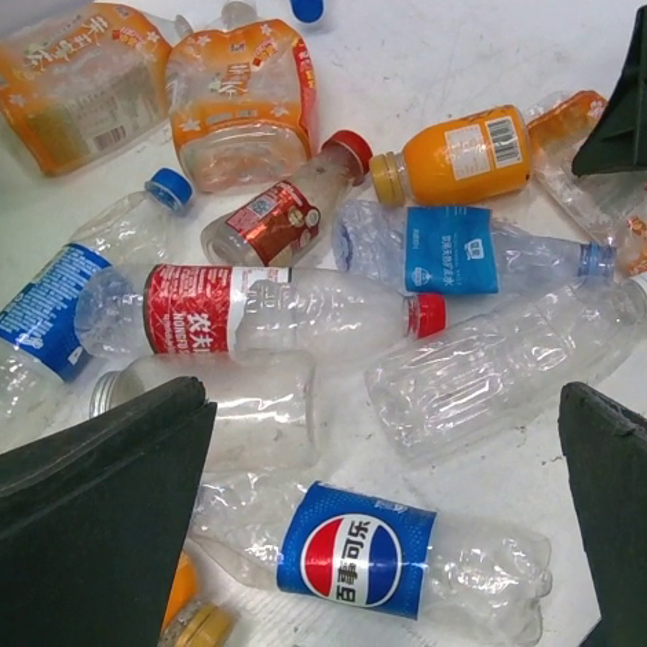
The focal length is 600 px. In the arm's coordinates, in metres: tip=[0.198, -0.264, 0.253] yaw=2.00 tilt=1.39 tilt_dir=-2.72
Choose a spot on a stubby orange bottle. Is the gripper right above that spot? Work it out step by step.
Stubby orange bottle: pixel (463, 161)
Spot straight below the gripper: (387, 530)
Gap right in the picture ≈ 0.049 m
Gap up in the picture ≈ 0.254 m
Picture right, in the arm's axes = (cos(yaw), sin(yaw)) = (cos(2.00), sin(2.00)) = (-0.416, 0.909)
Picture up, in the arm's axes = (-sin(yaw), cos(yaw)) = (-0.909, -0.416)
Move = gap right × picture right + gap up × picture up = 0.049 × (-0.416, 0.909) + 0.254 × (-0.909, -0.416) = (-0.251, -0.061) m
Goal = tip + move = (0.198, -0.264) + (-0.251, -0.061) = (-0.053, -0.325) m
Distance to move = √((-0.251)² + (-0.061)²) = 0.258 m
Lined up (within 0.02 m)? 0.258 ≥ 0.02, so no
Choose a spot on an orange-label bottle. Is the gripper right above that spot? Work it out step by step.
Orange-label bottle: pixel (70, 79)
Spot straight below the gripper: (387, 530)
Gap right in the picture ≈ -0.252 m
Gap up in the picture ≈ 0.328 m
Picture right, in the arm's axes = (cos(yaw), sin(yaw)) = (cos(2.00), sin(2.00)) = (-0.416, 0.909)
Picture up, in the arm's axes = (-sin(yaw), cos(yaw)) = (-0.909, -0.416)
Move = gap right × picture right + gap up × picture up = -0.252 × (-0.416, 0.909) + 0.328 × (-0.909, -0.416) = (-0.193, -0.366) m
Goal = tip + move = (0.198, -0.264) + (-0.193, -0.366) = (0.005, -0.630) m
Distance to move = √((-0.193)² + (-0.366)²) = 0.414 m
Lined up (within 0.02 m)? 0.414 ≥ 0.02, so no
